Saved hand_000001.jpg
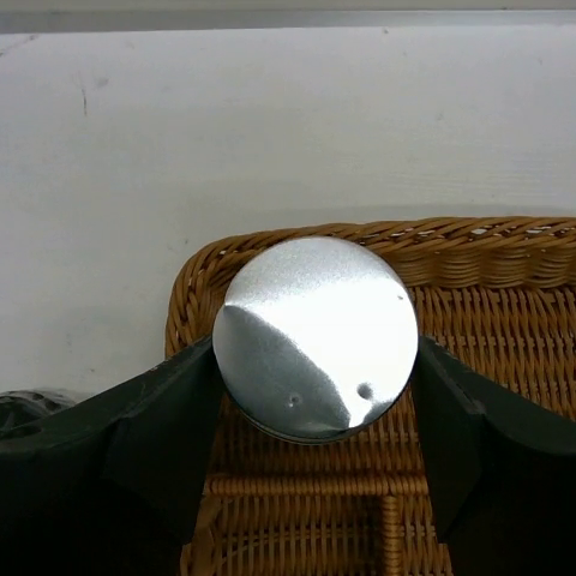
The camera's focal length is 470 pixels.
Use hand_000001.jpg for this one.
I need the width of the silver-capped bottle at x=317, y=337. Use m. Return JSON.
{"answer_m": 0.057}
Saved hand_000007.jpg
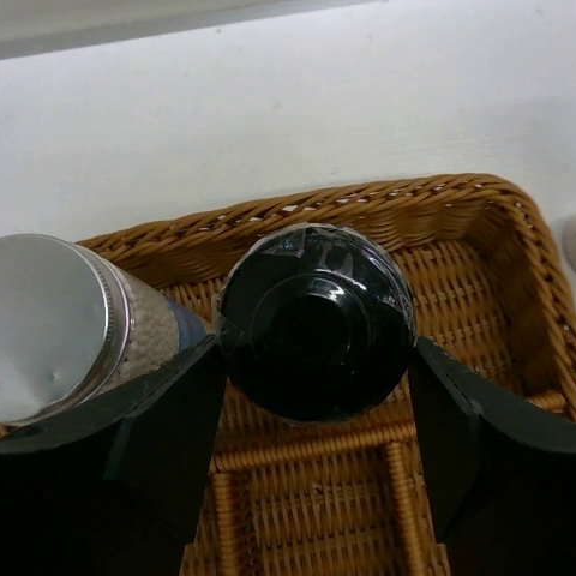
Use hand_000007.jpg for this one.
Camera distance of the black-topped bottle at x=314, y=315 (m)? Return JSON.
{"answer_m": 0.116}
